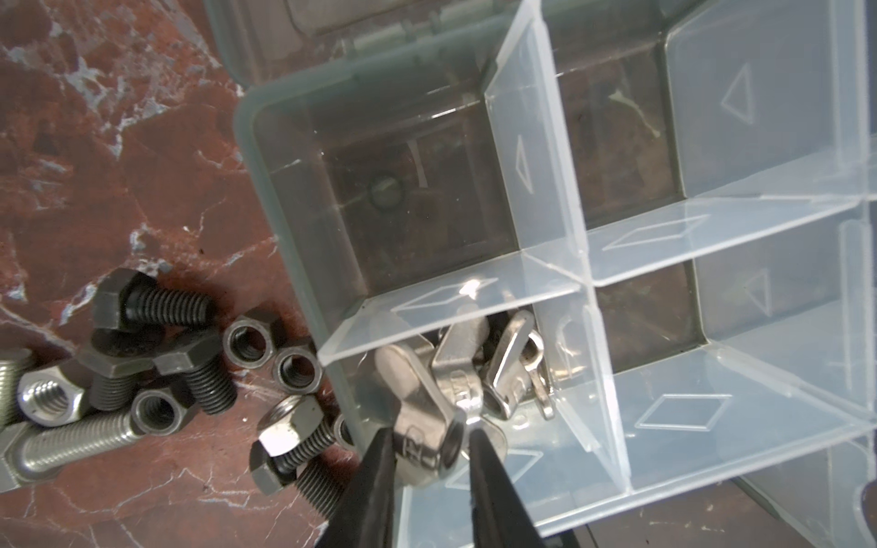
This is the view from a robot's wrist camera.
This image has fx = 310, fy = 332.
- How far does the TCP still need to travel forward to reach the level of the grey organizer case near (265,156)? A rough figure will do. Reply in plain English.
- The approach depth from the fingertips to the grey organizer case near (265,156) is about 0.03 m.
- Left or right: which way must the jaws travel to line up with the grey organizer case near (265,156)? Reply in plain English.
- The grey organizer case near (265,156) is positioned to the gripper's left.
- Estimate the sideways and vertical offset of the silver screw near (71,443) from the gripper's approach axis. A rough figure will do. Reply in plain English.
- To center the silver screw near (71,443) on the tool axis, the gripper moves 0.15 m left and 0.03 m down.
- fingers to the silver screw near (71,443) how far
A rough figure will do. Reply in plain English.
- Distance from the claw tips to the silver screw near (71,443) is estimated at 0.16 m.
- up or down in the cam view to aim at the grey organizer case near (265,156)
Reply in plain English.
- In my own camera frame, to point at the grey organizer case near (265,156) I have to go up.
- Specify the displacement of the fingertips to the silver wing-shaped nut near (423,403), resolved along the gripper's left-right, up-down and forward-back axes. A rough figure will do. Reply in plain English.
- Relative to the gripper's fingertips, the silver wing-shaped nut near (423,403) is positioned 0.00 m left, 0.01 m up and 0.01 m forward.
